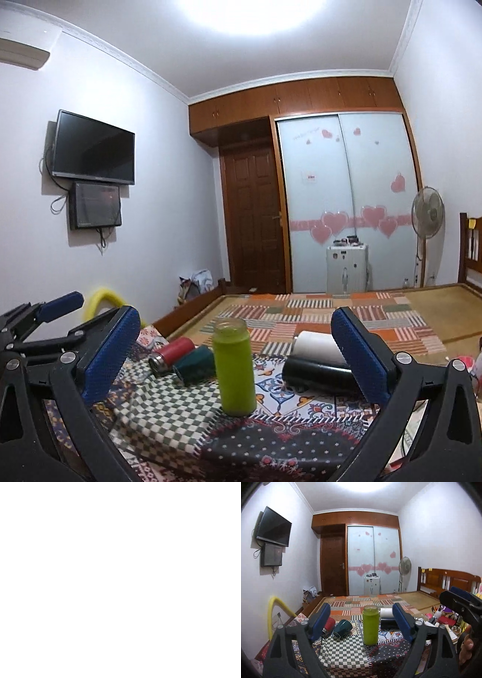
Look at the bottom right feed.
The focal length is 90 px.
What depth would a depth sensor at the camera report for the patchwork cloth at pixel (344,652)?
Approximately 28 cm.
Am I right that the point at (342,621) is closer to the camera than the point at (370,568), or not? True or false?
True.
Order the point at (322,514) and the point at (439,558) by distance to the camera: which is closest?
The point at (439,558).
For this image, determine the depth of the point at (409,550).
Approximately 204 cm.
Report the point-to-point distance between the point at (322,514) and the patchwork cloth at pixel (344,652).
Approximately 299 cm.
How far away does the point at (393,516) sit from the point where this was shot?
Approximately 225 cm.
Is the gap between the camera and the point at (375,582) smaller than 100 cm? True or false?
False.
